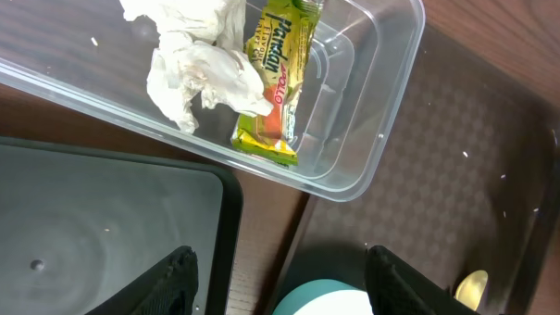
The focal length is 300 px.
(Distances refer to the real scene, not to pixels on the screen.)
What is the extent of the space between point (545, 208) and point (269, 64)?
0.37 m

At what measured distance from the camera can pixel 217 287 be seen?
0.25 m

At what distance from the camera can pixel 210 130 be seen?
239mm

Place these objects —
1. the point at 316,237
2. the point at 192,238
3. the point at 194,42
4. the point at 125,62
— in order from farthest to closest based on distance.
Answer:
the point at 316,237 → the point at 192,238 → the point at 125,62 → the point at 194,42

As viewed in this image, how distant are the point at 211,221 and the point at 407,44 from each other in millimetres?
192

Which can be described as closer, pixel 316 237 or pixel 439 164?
pixel 316 237

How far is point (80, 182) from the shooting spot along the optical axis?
0.719 ft

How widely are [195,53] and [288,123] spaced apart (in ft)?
0.29

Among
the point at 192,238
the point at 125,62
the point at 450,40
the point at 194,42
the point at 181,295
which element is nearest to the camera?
the point at 181,295

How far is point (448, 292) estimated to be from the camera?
0.32 m

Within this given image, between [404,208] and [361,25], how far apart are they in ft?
0.59

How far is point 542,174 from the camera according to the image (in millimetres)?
351

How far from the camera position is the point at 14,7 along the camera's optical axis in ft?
0.66

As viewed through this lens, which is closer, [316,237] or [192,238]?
[192,238]

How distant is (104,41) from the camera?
21.7 cm

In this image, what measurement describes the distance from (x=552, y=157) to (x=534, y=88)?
3.33 inches

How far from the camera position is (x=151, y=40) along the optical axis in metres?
0.23

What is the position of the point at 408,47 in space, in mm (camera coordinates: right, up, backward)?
(76, 65, -177)

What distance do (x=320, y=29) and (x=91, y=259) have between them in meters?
0.26

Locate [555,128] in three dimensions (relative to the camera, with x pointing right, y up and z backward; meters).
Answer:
(0.324, 0.034, -0.350)

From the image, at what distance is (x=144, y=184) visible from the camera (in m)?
0.23

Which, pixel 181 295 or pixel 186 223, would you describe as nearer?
pixel 181 295

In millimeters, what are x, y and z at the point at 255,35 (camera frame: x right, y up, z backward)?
(-19, 90, -222)
